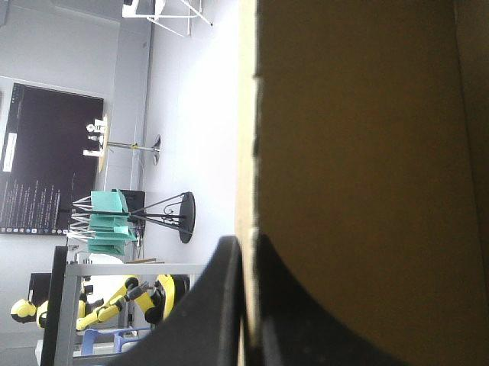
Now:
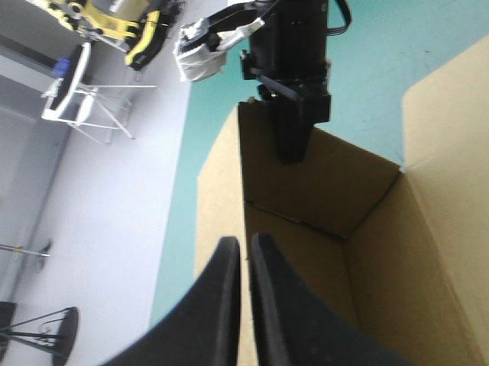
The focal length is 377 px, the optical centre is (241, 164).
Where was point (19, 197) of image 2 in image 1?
[124, 101]
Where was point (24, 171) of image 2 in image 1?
[122, 75]
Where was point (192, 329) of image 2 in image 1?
on the gripper
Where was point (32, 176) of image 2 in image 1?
[130, 79]
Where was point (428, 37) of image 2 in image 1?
out of view
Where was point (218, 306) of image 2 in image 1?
on the gripper
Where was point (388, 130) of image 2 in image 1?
out of view
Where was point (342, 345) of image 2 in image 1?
on the gripper
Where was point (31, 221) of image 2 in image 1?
[139, 121]
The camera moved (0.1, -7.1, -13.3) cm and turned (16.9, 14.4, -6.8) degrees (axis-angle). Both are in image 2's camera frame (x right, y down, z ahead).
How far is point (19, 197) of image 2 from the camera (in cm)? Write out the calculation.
Same point in image 1: (124, 101)
Lens distortion: small
Corrected for the turn = (124, 101) rotated by (-16.9, -14.4, 6.8) degrees = (13, 192)
Disparity in x = 13 - 19 = -6 px, too small to triangulate
Estimated depth ~ 404.6 cm
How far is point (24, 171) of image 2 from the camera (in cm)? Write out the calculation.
Same point in image 1: (122, 75)
Lens distortion: small
Corrected for the turn = (122, 75) rotated by (-16.9, -14.4, 6.8) degrees = (18, 164)
Disparity in y = 164 - 171 = -7 px, too small to triangulate
Estimated depth ~ 412.6 cm
